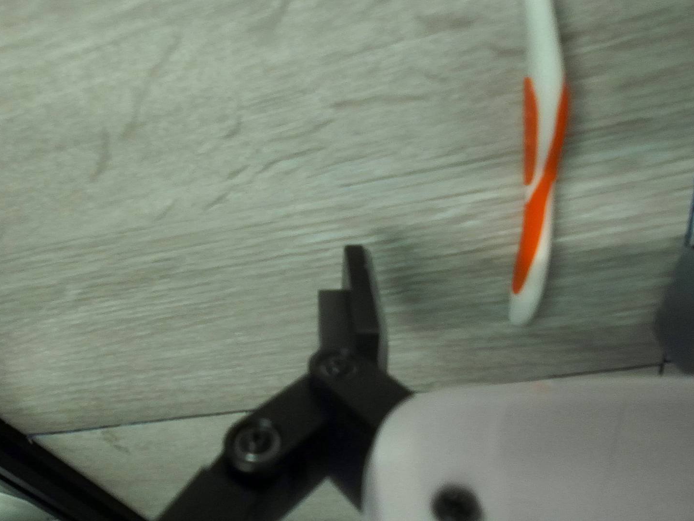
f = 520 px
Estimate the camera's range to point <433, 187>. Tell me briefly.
Estimated at 15.1 centimeters.
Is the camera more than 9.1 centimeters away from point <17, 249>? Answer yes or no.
Yes
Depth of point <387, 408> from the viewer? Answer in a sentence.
Its depth is about 9.6 centimeters.
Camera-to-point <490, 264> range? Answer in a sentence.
The depth is 17.2 centimeters.
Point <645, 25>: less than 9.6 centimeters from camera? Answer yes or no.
No
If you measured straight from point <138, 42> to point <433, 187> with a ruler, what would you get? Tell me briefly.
Straight line: 8.7 centimeters.
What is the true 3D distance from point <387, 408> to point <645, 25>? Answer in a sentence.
I'd say 10.1 centimeters.
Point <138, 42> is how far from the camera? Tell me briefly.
Approximately 12.3 centimeters.
